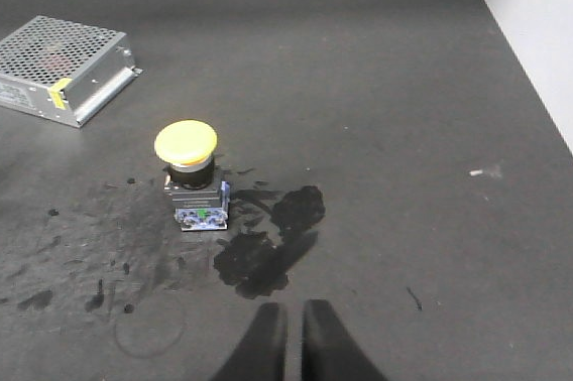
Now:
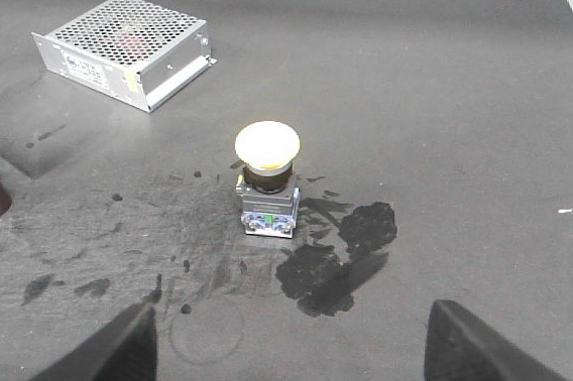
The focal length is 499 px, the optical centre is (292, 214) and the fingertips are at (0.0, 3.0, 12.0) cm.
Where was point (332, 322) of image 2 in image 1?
[269, 301]
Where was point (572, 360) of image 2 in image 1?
[487, 305]
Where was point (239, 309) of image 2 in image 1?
[180, 302]
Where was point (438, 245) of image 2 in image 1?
[363, 218]
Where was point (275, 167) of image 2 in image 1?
[196, 163]
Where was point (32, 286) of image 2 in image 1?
out of view
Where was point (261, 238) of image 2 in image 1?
[197, 233]
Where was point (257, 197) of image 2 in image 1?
[185, 193]
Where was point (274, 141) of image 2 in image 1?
[192, 138]
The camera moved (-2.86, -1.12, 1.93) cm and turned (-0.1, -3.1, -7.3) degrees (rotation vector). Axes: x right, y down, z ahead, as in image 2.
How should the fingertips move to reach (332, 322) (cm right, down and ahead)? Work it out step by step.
Same point in image 1: (269, 301)
Lens distortion: small
With the camera's turn undone = (269, 301) rotated by (0.1, 3.1, 7.3) degrees = (285, 298)
Parallax in x = 285 - 332 = -47 px
Pixels from centre = 285 - 292 = -7 px
Depth = (focal length * move right - pixels from centre * move ahead) / parallax = (499 * (-2.86) - (-7) * 1.93) / (-47) = (-1427.14 - (-13.51)) / (-47) = -1413.63 / (-47) = 30.1 cm
Right of the camera = (x - centre x) * depth / focal length = (332 - 292) * 30.1 / 499 = 2.4 cm
Down from the camera = (y - centre y) * depth / focal length = (322 - 214) * 30.1 / 499 = 6.5 cm
From the fingertips = (right, down, depth) - fingertips = (2.4, 6.5, 30.1) - (0.0, 3.0, 12.0) = (2.4, 3.5, 18.1) cm
Would the fingertips close on that exact spot? no
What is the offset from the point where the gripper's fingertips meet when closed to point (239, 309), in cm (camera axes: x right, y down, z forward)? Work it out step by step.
Same point in image 1: (180, 302)
Lens distortion: small
With the camera's turn undone = (180, 302) rotated by (0.1, 3.1, 7.3) degrees = (198, 287)
Parallax in x = 198 - 239 = -41 px
Pixels from centre = 198 - 292 = -94 px
Depth = (focal length * move right - pixels from centre * move ahead) / parallax = (499 * (-2.86) - (-94) * 1.93) / (-41) = (-1427.14 - (-181.42)) / (-41) = -1245.72 / (-41) = 30.4 cm
Right of the camera = (x - centre x) * depth / focal length = (239 - 292) * 30.4 / 499 = -3.2 cm
Down from the camera = (y - centre y) * depth / focal length = (309 - 214) * 30.4 / 499 = 5.8 cm
From the fingertips = (right, down, depth) - fingertips = (-3.2, 5.8, 30.4) - (0.0, 3.0, 12.0) = (-3.2, 2.8, 18.4) cm
Would the fingertips close on that exact spot? no
